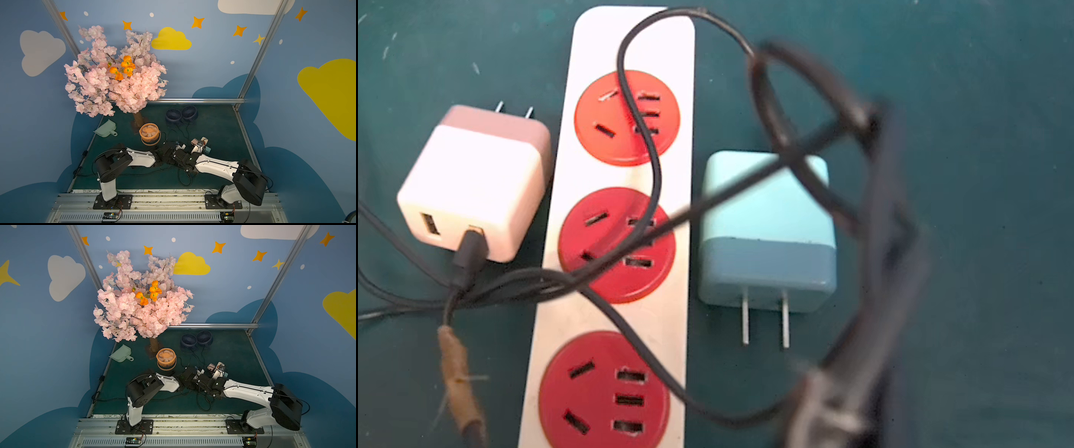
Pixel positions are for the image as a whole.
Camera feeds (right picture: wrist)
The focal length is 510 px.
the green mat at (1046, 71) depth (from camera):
10.1 inches
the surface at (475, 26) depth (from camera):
9.0 inches
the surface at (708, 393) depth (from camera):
7.0 inches
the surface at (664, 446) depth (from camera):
5.7 inches
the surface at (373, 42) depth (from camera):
8.5 inches
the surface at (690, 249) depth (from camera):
7.5 inches
